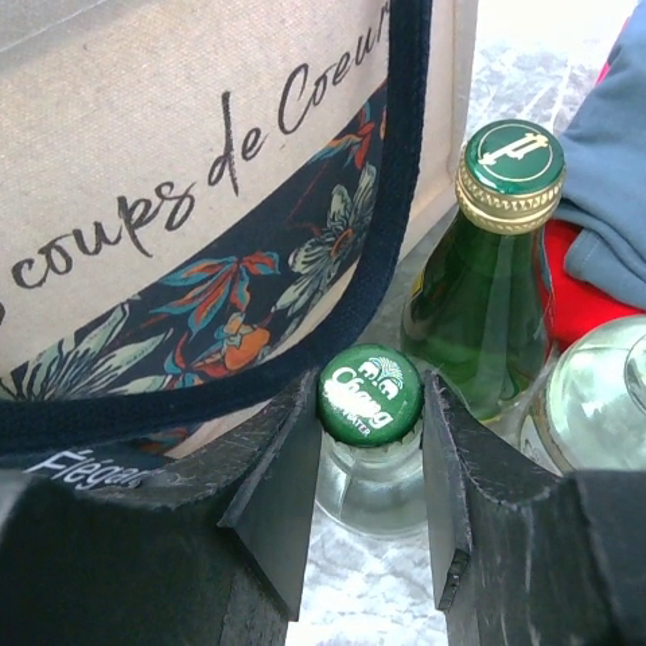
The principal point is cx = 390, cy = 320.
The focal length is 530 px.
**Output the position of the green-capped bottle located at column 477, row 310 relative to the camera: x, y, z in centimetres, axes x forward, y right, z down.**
(18.2, 3.0, -0.3)

